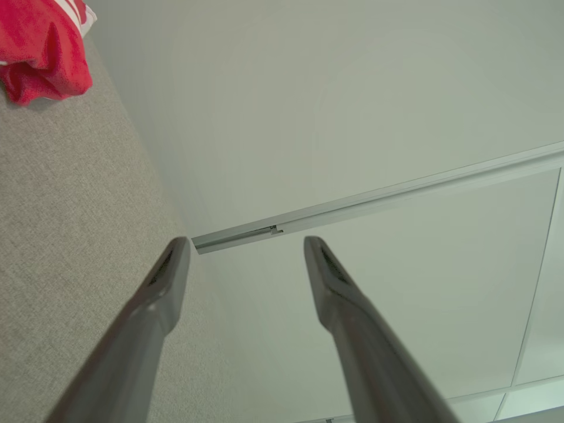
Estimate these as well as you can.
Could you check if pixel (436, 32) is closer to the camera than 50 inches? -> yes
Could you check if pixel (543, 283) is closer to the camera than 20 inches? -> no
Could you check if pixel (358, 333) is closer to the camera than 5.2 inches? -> yes
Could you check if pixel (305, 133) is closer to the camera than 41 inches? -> yes
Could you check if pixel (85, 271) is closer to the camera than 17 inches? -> yes
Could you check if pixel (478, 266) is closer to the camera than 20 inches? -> no
